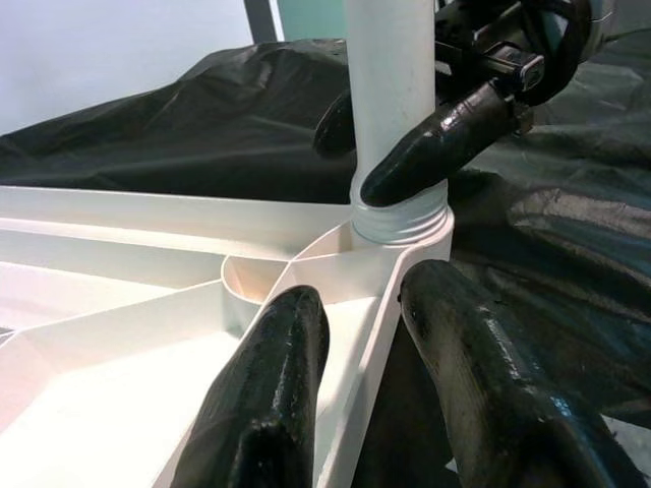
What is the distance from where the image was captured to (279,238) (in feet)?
0.829

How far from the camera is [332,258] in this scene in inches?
7.62

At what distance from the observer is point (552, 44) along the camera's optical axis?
174 mm

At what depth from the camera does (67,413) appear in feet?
0.596

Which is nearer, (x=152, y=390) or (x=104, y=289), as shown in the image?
(x=152, y=390)

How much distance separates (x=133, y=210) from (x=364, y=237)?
175 mm

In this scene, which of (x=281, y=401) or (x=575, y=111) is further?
(x=575, y=111)

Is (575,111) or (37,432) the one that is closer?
(37,432)

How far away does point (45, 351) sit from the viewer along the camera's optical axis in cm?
19.4

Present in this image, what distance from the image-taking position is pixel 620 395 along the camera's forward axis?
155mm

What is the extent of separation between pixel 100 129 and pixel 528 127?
0.458 metres

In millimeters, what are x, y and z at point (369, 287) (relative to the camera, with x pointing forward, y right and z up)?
(197, 19, -22)

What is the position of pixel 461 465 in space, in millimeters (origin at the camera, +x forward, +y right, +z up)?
(72, 23, -39)

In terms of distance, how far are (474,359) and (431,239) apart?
0.407 ft

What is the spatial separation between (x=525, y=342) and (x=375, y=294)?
0.434ft

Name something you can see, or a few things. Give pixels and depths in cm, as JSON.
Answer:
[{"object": "threaded collar", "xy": [402, 218], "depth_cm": 18.0}]

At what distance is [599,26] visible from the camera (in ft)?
0.559

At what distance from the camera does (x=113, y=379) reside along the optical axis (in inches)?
7.57
